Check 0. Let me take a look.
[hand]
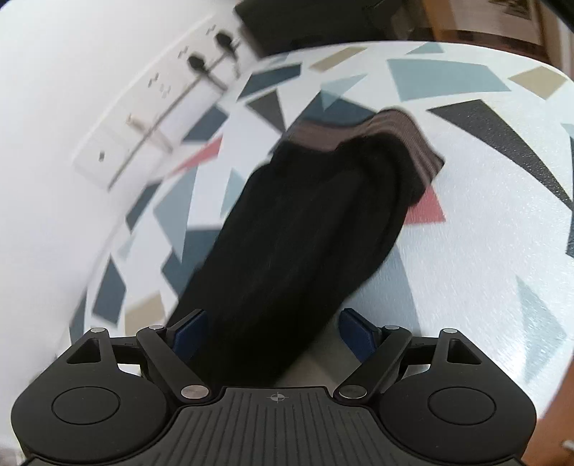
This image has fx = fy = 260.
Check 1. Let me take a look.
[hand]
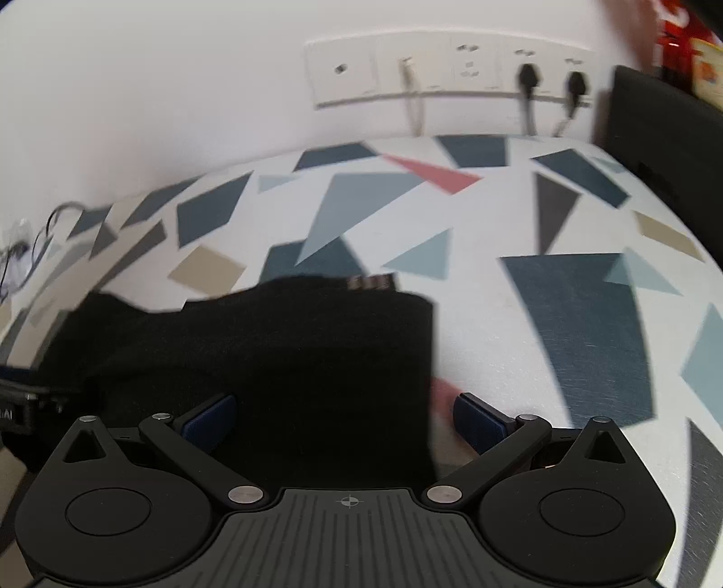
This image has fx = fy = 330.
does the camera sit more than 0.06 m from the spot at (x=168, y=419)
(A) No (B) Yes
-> B
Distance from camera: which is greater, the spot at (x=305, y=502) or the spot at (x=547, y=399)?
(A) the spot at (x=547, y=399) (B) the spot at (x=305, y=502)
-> A
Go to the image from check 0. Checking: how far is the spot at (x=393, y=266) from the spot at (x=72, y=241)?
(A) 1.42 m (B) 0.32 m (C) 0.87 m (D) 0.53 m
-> D
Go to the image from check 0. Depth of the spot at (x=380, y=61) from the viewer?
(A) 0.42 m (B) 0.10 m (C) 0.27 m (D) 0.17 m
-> C
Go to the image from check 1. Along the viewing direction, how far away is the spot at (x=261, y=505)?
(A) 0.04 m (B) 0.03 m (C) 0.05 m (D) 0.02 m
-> C
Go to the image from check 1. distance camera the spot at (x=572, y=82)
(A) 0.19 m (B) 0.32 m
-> B
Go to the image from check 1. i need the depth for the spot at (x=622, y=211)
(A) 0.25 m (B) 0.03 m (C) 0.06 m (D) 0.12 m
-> A
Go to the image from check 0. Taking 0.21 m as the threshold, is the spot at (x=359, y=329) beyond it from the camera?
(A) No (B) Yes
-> A
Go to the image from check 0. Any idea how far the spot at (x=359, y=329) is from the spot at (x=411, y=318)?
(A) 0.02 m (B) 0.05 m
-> B
